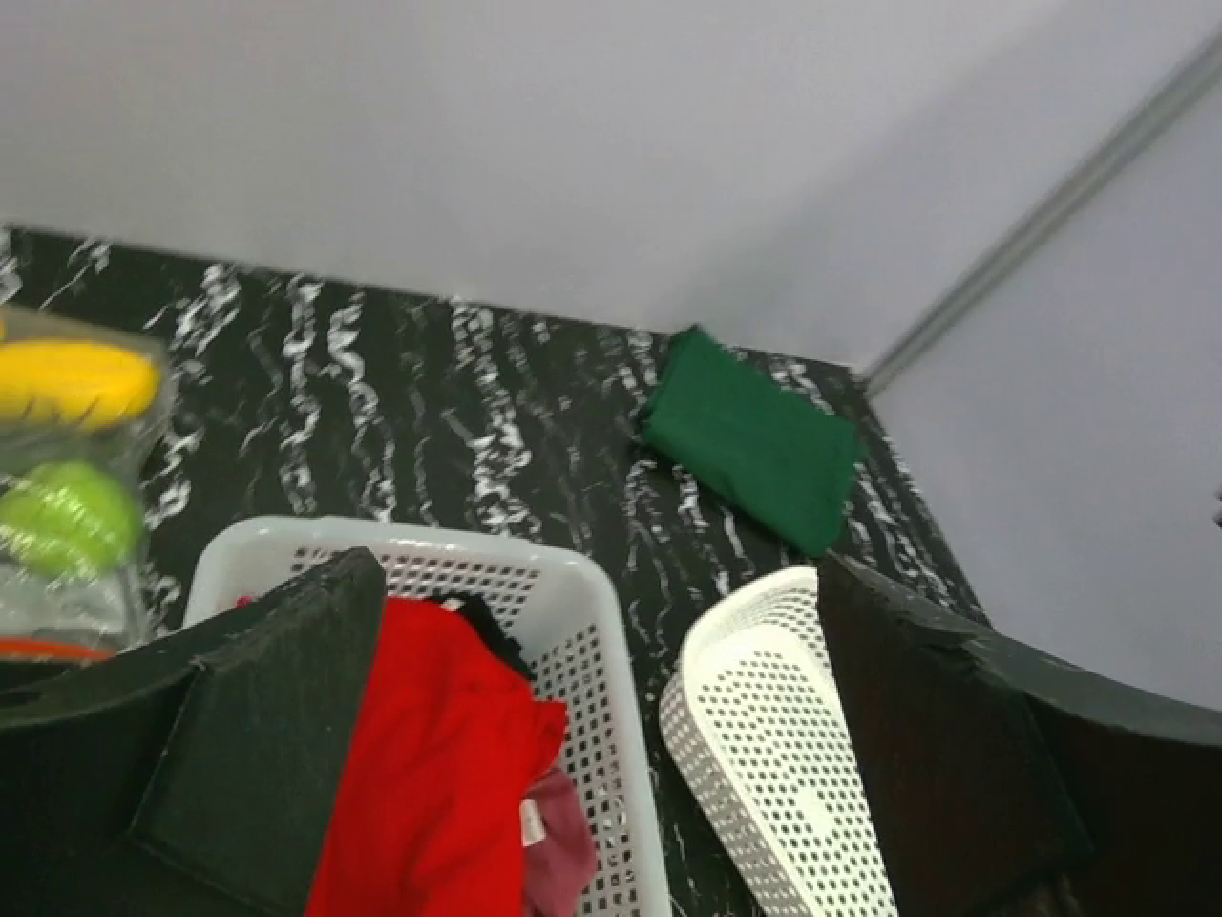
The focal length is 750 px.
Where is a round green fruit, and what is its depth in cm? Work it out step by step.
Location: (67, 518)
Endpoints: (71, 461), (71, 581)
Span in the image = 581 − 461 = 120 px
Physical span ≈ 7.4 cm
Distance from the camera = focal length × physical span ÷ span in the image = 750 × 7.4 ÷ 120 = 46.2 cm
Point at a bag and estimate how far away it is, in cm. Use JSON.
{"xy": [96, 595], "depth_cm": 44.0}
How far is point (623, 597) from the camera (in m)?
0.665
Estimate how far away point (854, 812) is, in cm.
63.7
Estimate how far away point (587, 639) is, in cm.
52.2
